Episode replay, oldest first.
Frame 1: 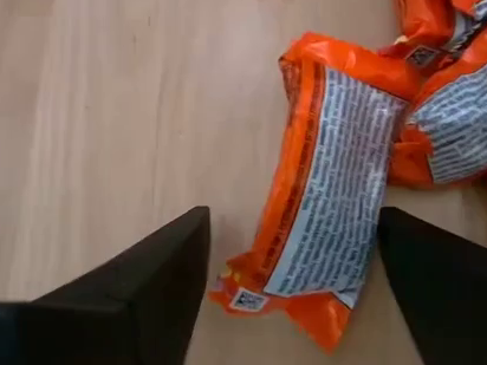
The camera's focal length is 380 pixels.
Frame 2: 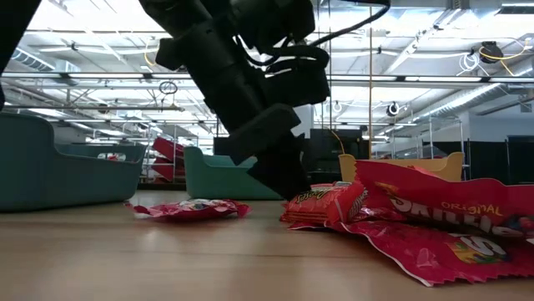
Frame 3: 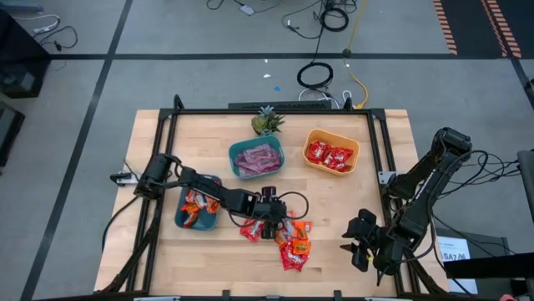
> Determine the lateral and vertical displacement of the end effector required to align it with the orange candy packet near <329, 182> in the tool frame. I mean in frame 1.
right 0.5 cm, then up 1.7 cm
